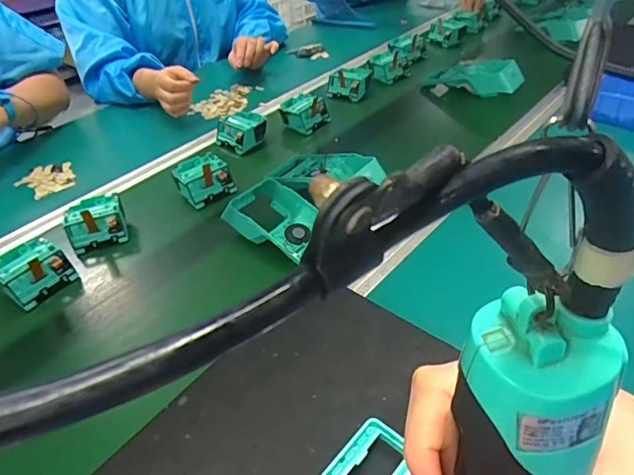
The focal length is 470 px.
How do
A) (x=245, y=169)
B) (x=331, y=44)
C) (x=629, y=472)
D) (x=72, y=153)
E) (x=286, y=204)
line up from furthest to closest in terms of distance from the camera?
(x=331, y=44)
(x=72, y=153)
(x=245, y=169)
(x=286, y=204)
(x=629, y=472)

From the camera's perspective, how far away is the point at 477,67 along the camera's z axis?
937mm

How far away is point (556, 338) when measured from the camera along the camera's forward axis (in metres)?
0.115

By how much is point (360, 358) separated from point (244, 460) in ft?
0.438

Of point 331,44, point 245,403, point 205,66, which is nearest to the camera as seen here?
point 245,403

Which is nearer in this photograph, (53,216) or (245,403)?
(245,403)

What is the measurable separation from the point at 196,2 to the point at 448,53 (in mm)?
622

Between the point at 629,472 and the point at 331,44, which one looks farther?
the point at 331,44

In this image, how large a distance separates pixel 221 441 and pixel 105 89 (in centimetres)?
84.8

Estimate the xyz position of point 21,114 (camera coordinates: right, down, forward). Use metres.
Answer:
(-0.514, -0.213, 0.817)

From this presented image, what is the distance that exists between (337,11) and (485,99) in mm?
568

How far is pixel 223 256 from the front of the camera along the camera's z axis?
1.964 ft

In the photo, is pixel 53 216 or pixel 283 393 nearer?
pixel 283 393

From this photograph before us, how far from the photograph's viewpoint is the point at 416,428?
0.568ft

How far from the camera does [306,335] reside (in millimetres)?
457

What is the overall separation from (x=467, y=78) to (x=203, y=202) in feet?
1.915

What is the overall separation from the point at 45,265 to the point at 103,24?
68.3 centimetres

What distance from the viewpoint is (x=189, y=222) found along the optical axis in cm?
67.8

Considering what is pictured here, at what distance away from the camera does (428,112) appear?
889mm

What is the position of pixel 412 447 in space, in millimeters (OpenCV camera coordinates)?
(35, 77, 172)

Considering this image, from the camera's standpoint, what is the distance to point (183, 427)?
1.305 ft

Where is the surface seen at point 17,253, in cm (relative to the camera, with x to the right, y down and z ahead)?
(-38.0, 2.0, 59.7)

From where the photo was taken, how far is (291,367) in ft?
1.439
